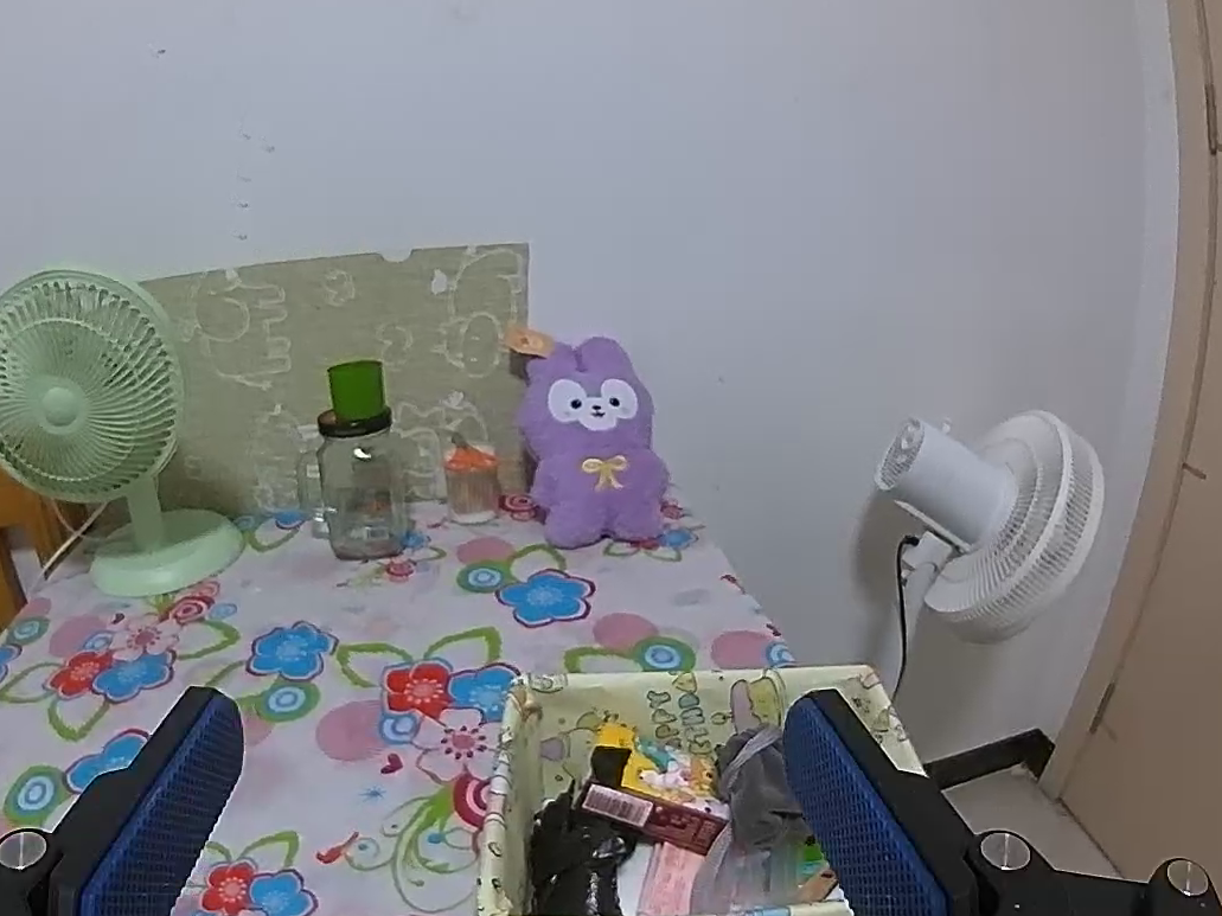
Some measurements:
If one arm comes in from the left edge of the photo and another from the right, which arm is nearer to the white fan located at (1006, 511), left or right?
right
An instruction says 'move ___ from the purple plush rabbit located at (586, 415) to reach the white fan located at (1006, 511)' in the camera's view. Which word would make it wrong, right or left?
left
